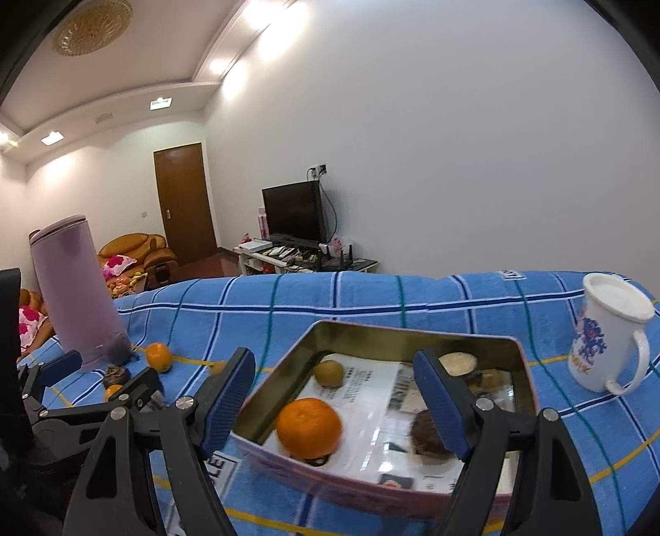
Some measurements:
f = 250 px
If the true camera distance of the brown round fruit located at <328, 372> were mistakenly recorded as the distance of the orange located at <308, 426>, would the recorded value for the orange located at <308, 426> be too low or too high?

Too high

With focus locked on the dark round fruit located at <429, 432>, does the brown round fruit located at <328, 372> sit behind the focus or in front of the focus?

Behind the focus

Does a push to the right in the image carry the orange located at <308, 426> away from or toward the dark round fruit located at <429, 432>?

Toward

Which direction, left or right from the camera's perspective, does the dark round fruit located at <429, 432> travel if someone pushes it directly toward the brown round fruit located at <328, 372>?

Left

